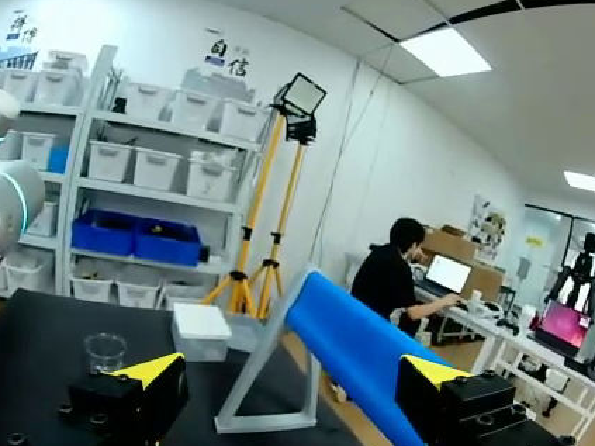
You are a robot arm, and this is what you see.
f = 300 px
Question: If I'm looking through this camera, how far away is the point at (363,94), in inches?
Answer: Around 107.0 in.

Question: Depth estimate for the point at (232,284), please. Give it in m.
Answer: Roughly 1.834 m.

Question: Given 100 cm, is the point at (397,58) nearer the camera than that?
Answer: Nope.

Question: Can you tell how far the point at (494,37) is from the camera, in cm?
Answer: Estimated at 147.9 cm.

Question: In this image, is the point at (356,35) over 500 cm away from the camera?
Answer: Nope.

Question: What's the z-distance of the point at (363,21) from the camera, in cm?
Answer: Somewhere near 195.1 cm.

